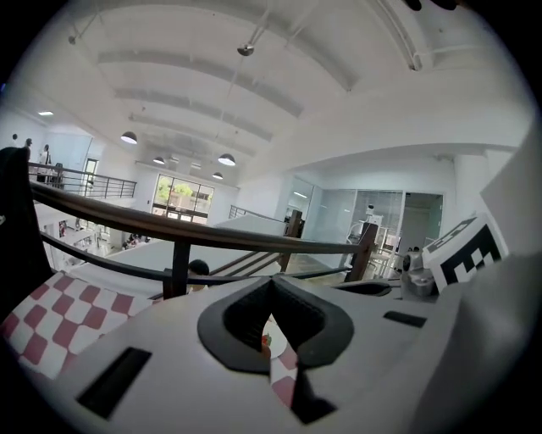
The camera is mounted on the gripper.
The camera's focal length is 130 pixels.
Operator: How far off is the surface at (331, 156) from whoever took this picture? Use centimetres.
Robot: 175.9 cm
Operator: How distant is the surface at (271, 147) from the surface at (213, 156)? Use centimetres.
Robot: 361.3 cm
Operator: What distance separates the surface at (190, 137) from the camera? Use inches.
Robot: 173.0 in
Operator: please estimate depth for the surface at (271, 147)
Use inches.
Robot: 155.9 in
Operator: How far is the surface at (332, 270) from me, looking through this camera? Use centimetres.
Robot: 91.1 cm
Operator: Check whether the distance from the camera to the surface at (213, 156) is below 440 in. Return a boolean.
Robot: true
